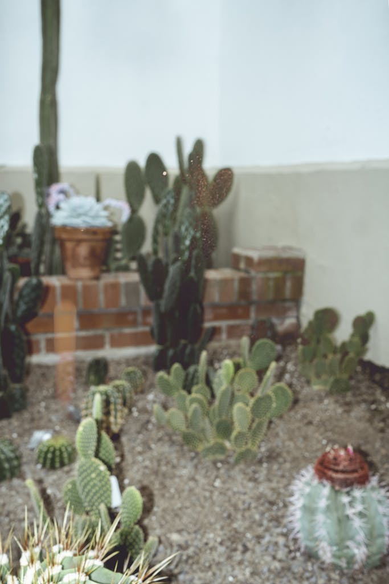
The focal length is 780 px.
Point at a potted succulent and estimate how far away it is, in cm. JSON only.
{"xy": [81, 235], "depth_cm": 293.6}
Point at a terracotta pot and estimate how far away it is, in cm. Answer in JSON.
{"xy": [82, 250], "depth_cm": 294.6}
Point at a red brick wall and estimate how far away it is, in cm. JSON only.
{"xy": [131, 308], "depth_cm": 294.6}
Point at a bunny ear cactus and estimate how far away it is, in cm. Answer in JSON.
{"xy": [225, 406], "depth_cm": 229.5}
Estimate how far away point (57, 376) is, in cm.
284.8
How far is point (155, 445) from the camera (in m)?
2.41
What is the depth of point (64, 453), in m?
2.31
